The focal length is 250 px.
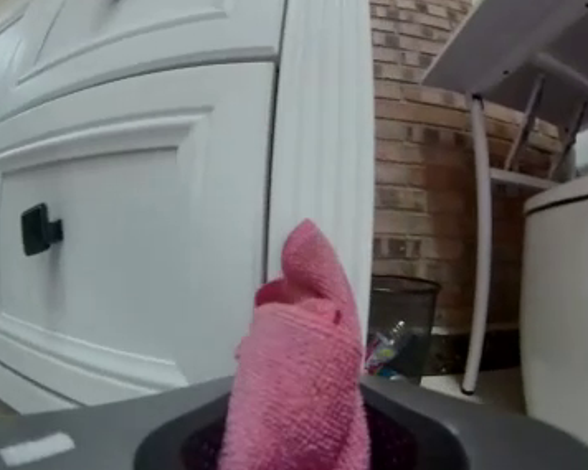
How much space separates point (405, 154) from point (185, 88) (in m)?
0.60

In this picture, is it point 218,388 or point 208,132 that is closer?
point 218,388

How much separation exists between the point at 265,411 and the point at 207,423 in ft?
0.06

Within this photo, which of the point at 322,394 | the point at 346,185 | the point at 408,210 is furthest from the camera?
the point at 408,210

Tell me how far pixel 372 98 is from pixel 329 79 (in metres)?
0.02

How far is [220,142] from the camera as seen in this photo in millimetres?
122

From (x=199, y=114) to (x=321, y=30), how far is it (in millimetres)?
84

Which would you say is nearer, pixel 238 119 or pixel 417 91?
pixel 238 119

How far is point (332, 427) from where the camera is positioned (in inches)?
2.54

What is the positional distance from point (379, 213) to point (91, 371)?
1.969 ft

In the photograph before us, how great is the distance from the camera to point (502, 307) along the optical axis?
562 millimetres

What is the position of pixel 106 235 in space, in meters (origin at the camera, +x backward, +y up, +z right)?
(-0.131, 0.001, -0.112)

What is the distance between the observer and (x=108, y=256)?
131 mm

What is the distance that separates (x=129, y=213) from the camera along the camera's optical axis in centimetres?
13.0

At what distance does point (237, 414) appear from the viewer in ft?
0.22

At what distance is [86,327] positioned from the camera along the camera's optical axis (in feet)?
0.43

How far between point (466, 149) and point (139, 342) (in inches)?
31.09

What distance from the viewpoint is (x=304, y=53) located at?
120 millimetres

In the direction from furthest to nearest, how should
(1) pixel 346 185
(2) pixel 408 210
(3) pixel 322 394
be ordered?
1. (2) pixel 408 210
2. (1) pixel 346 185
3. (3) pixel 322 394

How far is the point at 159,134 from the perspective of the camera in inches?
4.95

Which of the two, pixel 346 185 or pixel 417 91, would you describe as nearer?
pixel 346 185

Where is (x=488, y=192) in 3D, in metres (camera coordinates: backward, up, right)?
(-0.460, 0.099, 0.426)

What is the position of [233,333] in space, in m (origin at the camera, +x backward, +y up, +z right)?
(-0.120, -0.050, -0.031)
